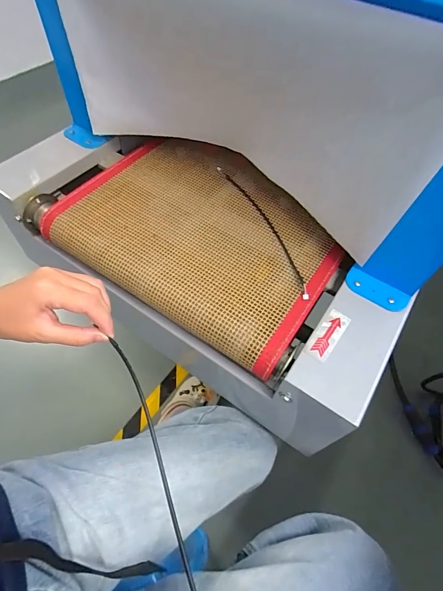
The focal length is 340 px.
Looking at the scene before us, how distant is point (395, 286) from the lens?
1.394 feet

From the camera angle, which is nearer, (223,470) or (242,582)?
(242,582)

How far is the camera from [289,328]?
1.329 ft

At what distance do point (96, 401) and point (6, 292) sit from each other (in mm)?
751

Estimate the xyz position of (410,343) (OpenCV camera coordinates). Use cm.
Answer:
(73.6, 18.7, 131.2)

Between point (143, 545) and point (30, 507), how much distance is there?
0.133 m

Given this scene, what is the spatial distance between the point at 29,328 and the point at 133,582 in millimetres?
327

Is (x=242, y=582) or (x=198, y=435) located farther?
(x=198, y=435)

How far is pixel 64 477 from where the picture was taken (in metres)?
0.372

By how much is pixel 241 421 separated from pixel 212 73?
0.496 m

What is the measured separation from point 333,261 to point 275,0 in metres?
0.291

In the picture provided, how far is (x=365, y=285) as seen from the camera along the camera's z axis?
430mm

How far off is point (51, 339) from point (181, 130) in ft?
1.286

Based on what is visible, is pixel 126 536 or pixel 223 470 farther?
pixel 223 470

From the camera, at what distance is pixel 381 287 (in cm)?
42.7

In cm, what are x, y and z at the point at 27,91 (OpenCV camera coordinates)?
(-100.3, -105.5, 174.7)

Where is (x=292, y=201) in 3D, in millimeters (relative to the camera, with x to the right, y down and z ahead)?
(104, -137, 492)

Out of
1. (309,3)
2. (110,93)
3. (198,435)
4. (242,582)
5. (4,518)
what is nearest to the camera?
(309,3)

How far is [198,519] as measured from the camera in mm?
423

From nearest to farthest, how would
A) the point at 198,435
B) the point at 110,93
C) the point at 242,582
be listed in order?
the point at 242,582 → the point at 198,435 → the point at 110,93

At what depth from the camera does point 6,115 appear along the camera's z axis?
5.837 feet

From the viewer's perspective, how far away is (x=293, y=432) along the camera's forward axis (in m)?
0.460

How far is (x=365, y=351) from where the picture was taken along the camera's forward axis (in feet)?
1.279
